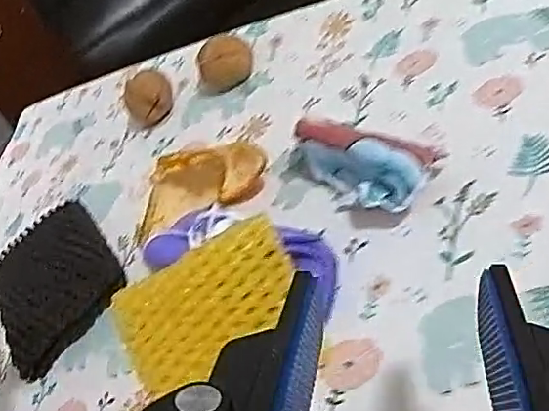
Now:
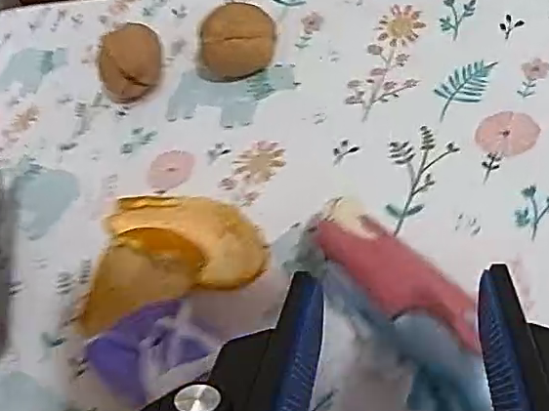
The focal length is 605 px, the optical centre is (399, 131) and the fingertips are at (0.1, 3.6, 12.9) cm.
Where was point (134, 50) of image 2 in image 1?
[150, 84]
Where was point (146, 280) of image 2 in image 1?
[184, 203]
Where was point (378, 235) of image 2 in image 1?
[339, 123]
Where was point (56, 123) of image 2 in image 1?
[95, 158]
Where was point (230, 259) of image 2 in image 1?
[241, 168]
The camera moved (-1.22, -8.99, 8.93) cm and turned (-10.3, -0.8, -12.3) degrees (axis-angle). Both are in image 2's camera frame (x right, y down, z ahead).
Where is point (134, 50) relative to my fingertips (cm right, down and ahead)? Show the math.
Match in image 1: (150, 84)
Lens distortion: significant, but it mostly cancels in the depth
With the camera's turn undone = (150, 84) rotated by (10.3, 0.8, 12.3) degrees = (178, -81)
Parallax in y = -81 - 50 = -131 px
Pixels from centre = -81 - 131 = -212 px
Depth = (focal length * move down - pixels from centre * move ahead) / parallax = (605 * (-8.99) - (-212) * 8.93) / (-131) = (-5438.95 - (-1893.16)) / (-131) = -3545.79 / (-131) = 27.1 cm
Right of the camera: about -12.9 cm
Down from the camera: about -3.9 cm
Offset = (right, down, depth) - fingertips = (-12.9, -3.9, 27.1) - (0.1, 3.6, 12.9) = (-13.0, -7.5, 14.2) cm
Between the fingers? no
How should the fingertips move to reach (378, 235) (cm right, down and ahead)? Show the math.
Match in image 1: (339, 123)
Lens distortion: small
With the camera's turn undone = (339, 123) rotated by (10.3, 0.8, 12.3) degrees = (361, 2)
Parallax in y = 2 - 235 = -233 px
Pixels from centre = 2 - 131 = -129 px
Depth = (focal length * move down - pixels from centre * move ahead) / parallax = (605 * (-8.99) - (-129) * 8.93) / (-233) = (-5438.95 - (-1151.97)) / (-233) = -4286.98 / (-233) = 18.4 cm
Right of the camera = (x - centre x) * depth / focal length = (378 - 399) * 18.4 / 605 = -0.6 cm
Down from the camera = (y - centre y) * depth / focal length = (235 - 131) * 18.4 / 605 = 3.2 cm
Offset = (right, down, depth) - fingertips = (-0.6, 3.2, 18.4) - (0.1, 3.6, 12.9) = (-0.7, -0.4, 5.5) cm
Between the fingers? no
